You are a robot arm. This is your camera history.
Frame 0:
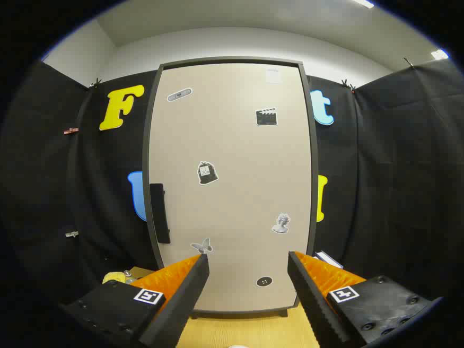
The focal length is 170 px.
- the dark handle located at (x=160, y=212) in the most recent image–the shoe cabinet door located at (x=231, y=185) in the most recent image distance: 164 mm
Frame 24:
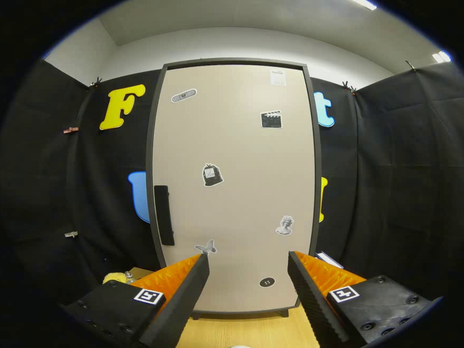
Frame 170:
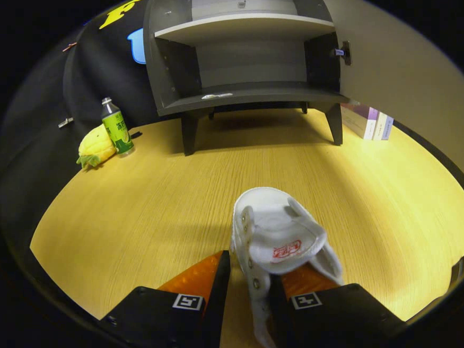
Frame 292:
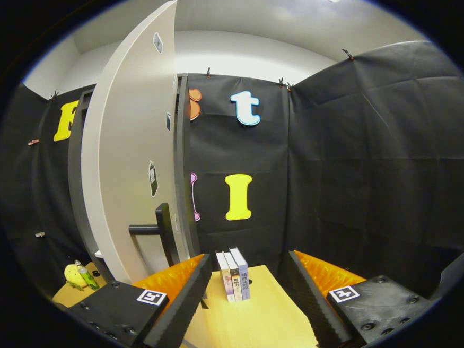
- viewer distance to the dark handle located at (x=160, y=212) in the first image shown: 331 mm
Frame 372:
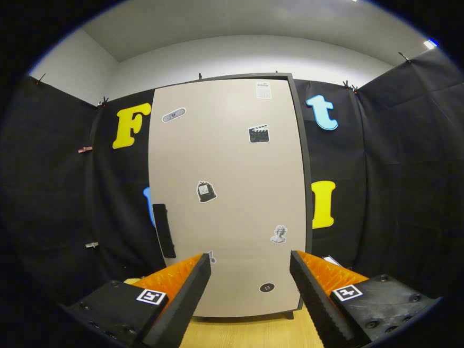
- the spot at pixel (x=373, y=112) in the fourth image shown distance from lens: 535 mm
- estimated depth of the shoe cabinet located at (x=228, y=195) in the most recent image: 318 mm
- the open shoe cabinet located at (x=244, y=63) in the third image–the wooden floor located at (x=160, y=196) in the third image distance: 493 mm
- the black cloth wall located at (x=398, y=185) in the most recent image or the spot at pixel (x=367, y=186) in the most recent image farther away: The spot at pixel (x=367, y=186) in the most recent image
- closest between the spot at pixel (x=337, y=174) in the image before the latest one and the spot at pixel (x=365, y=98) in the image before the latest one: The spot at pixel (x=365, y=98) in the image before the latest one
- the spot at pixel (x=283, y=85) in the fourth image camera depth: 1065 mm
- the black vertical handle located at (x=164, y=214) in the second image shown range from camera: 331 mm
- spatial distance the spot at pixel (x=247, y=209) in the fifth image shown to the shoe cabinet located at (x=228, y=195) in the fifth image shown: 46 mm
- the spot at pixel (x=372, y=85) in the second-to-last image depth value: 491 mm
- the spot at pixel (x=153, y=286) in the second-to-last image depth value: 81 mm
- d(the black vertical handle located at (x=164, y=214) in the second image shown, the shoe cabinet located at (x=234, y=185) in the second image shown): 162 mm
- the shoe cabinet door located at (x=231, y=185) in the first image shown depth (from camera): 341 mm
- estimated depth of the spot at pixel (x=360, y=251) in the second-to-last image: 584 mm
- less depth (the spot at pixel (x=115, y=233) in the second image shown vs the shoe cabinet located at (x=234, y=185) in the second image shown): The shoe cabinet located at (x=234, y=185) in the second image shown
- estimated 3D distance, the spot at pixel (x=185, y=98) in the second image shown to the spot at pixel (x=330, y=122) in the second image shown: 821 mm
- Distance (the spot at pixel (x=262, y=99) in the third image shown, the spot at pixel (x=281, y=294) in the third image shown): 287 mm
